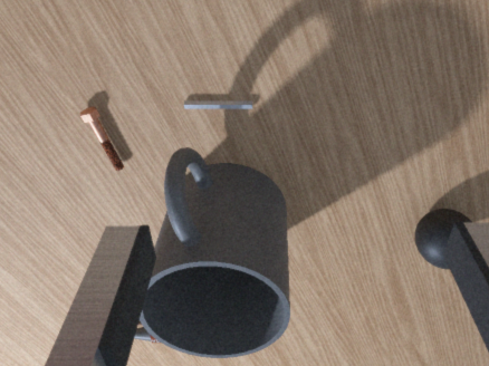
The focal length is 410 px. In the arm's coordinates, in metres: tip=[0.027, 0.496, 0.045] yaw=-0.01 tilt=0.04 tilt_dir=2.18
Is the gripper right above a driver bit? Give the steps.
Driver bit: pixel (219, 105)
Where the gripper would land: (288, 61)
Offset right in the image ≈ -0.039 m
Offset up in the image ≈ -0.025 m
Image right, in the arm's axes = (cos(yaw), sin(yaw)) = (cos(-0.01), sin(-0.01)) = (1.000, -0.010)
Image up, in the arm's axes = (-sin(yaw), cos(yaw)) = (0.010, 1.000)
Move = offset right × image right + offset up × image up = -0.039 × (1.000, -0.010) + (-0.025) × (0.010, 1.000) = (-0.039, -0.025) m
Goal = tip + move = (0.027, 0.496) + (-0.039, -0.025) = (-0.012, 0.471) m
Length of the move = √((-0.039)² + (-0.025)²) = 0.046 m
Lined up (within 0.02 m)? 0.046 ≥ 0.02, so no
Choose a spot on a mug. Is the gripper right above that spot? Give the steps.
Mug: pixel (226, 238)
Where the gripper would land: (288, 61)
Offset right in the image ≈ -0.031 m
Offset up in the image ≈ -0.069 m
Image right, in the arm's axes = (cos(yaw), sin(yaw)) = (cos(-0.01), sin(-0.01)) = (1.000, -0.010)
Image up, in the arm's axes = (-sin(yaw), cos(yaw)) = (0.010, 1.000)
Move = offset right × image right + offset up × image up = -0.031 × (1.000, -0.010) + (-0.069) × (0.010, 1.000) = (-0.032, -0.069) m
Goal = tip + move = (0.027, 0.496) + (-0.032, -0.069) = (-0.005, 0.427) m
Length of the move = √((-0.032)² + (-0.069)²) = 0.076 m
Lined up (within 0.02 m)? 0.076 ≥ 0.02, so no
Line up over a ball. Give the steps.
Ball: pixel (437, 234)
Where the gripper would land: (288, 61)
Offset right in the image ≈ 0.096 m
Offset up in the image ≈ -0.102 m
Image right, in the arm's axes = (cos(yaw), sin(yaw)) = (cos(-0.01), sin(-0.01)) = (1.000, -0.010)
Image up, in the arm's axes = (-sin(yaw), cos(yaw)) = (0.010, 1.000)
Move = offset right × image right + offset up × image up = 0.096 × (1.000, -0.010) + (-0.102) × (0.010, 1.000) = (0.095, -0.103) m
Goal = tip + move = (0.027, 0.496) + (0.095, -0.103) = (0.122, 0.393) m
Length of the move = √(0.095² + (-0.103)²) = 0.140 m
Lined up already (within 0.02 m)? 0.140 ≥ 0.02, so no
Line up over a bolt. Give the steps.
Bolt: pixel (102, 136)
Where the gripper would land: (288, 61)
Offset right in the image ≈ -0.111 m
Offset up in the image ≈ -0.045 m
Image right, in the arm's axes = (cos(yaw), sin(yaw)) = (cos(-0.01), sin(-0.01)) = (1.000, -0.010)
Image up, in the arm's axes = (-sin(yaw), cos(yaw)) = (0.010, 1.000)
Move = offset right × image right + offset up × image up = -0.111 × (1.000, -0.010) + (-0.045) × (0.010, 1.000) = (-0.111, -0.044) m
Goal = tip + move = (0.027, 0.496) + (-0.111, -0.044) = (-0.084, 0.452) m
Length of the move = √((-0.111)² + (-0.044)²) = 0.119 m
Lined up already (within 0.02 m)? 0.119 ≥ 0.02, so no
